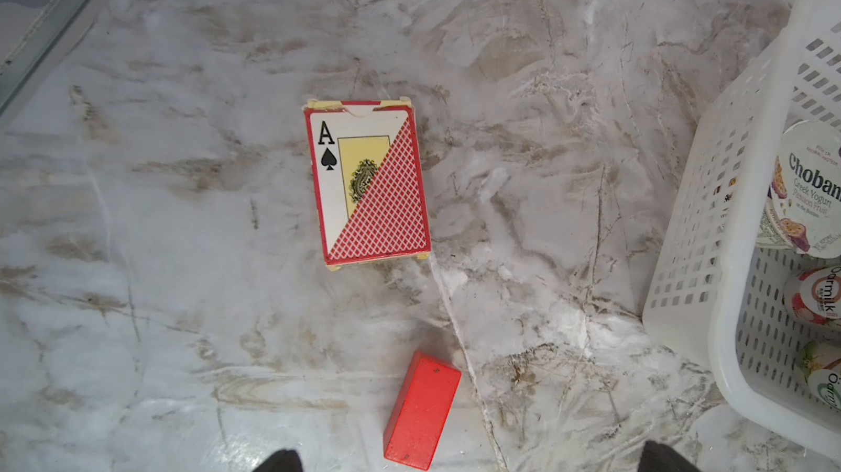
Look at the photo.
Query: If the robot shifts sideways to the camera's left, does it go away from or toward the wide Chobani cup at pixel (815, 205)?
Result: Away from.
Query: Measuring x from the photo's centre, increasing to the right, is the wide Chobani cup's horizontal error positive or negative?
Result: Positive.
